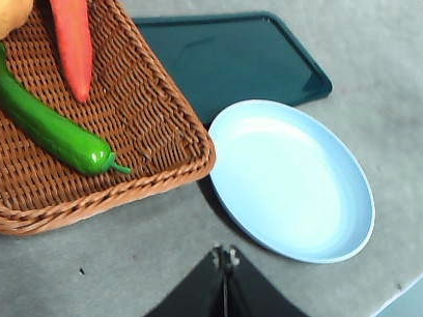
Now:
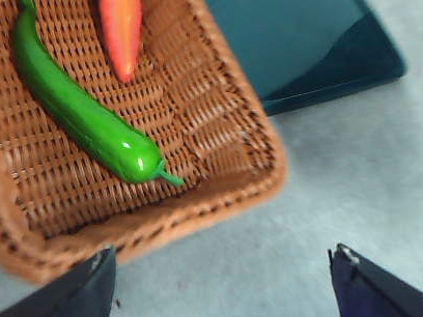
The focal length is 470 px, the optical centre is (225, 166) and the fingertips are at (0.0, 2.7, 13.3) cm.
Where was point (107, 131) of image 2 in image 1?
[65, 133]
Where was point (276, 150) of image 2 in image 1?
[206, 140]
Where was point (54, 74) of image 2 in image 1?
[21, 94]
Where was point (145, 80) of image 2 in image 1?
[99, 101]
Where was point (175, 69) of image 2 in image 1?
[123, 90]
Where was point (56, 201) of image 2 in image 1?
[26, 192]
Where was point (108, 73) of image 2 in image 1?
[67, 96]
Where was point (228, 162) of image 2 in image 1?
[170, 157]
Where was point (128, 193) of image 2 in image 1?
[86, 184]
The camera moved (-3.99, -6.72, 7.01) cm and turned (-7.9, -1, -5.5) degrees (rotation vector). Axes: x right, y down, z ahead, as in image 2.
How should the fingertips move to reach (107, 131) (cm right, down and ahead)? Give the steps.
Match in image 1: (65, 133)
Lens distortion: small
Without the rotation = (65, 133) rotated by (7.9, 1, 5.5) degrees = (78, 52)
Parallax in y = 52 - 131 = -79 px
Pixels from centre = 52 - 166 = -114 px
Depth = (focal length * move down - pixels from centre * move ahead) / parallax = (470 * (-6.72) - (-114) * 7.01) / (-79) = (-3158.4 - (-799.14)) / (-79) = -2359.26 / (-79) = 29.9 cm
Right of the camera = (x - centre x) * depth / focal length = (107 - 225) * 29.9 / 470 = -7.5 cm
Down from the camera = (y - centre y) * depth / focal length = (131 - 166) * 29.9 / 470 = -2.2 cm
Offset = (right, down, depth) - fingertips = (-7.5, -2.2, 29.9) - (0.0, 2.7, 13.3) = (-7.5, -4.9, 16.6) cm
Is that point where the fingertips would close? no
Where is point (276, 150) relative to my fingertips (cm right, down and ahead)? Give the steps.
Match in image 1: (206, 140)
Lens distortion: small
Without the rotation = (206, 140) rotated by (7.9, 1, 5.5) degrees = (220, 73)
Parallax in y = 73 - 150 = -77 px
Pixels from centre = 73 - 166 = -93 px
Depth = (focal length * move down - pixels from centre * move ahead) / parallax = (470 * (-6.72) - (-93) * 7.01) / (-77) = (-3158.4 - (-651.93)) / (-77) = -2506.47 / (-77) = 32.6 cm
Right of the camera = (x - centre x) * depth / focal length = (276 - 225) * 32.6 / 470 = 3.5 cm
Down from the camera = (y - centre y) * depth / focal length = (150 - 166) * 32.6 / 470 = -1.1 cm
Offset = (right, down, depth) - fingertips = (3.5, -1.1, 32.6) - (0.0, 2.7, 13.3) = (3.5, -3.8, 19.3) cm
Is that point where the fingertips would close? no
